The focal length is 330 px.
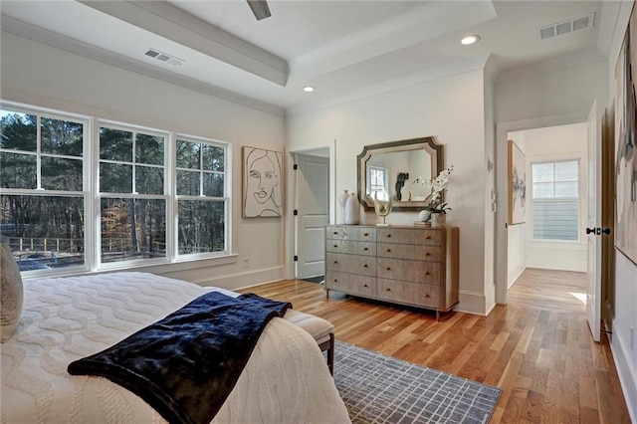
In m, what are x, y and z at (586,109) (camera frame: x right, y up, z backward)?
(2.72, 1.03, -3.33)

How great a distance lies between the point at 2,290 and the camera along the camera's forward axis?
117cm

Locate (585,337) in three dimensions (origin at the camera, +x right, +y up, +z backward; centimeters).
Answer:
(227, -107, -279)

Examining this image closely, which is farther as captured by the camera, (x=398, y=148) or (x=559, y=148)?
(x=559, y=148)

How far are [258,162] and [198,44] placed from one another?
184 cm

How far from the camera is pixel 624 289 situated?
2.19 meters

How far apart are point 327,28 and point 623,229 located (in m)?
2.90

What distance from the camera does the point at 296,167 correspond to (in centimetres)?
519

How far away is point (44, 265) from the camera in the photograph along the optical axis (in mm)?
2979

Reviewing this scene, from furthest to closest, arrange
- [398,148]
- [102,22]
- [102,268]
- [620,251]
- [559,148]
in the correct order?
[559,148] > [398,148] > [102,268] > [102,22] > [620,251]

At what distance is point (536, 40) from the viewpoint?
3051 mm

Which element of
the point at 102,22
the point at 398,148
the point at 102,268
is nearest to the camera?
the point at 102,22

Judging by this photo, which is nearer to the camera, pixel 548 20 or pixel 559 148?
pixel 548 20

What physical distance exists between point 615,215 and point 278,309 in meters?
2.60

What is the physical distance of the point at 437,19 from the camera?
2.92m

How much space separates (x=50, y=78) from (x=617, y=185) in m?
4.66

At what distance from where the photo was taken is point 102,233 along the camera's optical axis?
10.9 ft

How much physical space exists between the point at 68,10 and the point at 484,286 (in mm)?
4438

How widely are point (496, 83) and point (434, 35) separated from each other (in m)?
1.35

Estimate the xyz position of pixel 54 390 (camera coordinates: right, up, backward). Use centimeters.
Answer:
(-71, -48, -88)

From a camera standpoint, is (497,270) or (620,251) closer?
(620,251)

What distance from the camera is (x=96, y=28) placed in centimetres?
280

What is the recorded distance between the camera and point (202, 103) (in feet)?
13.5
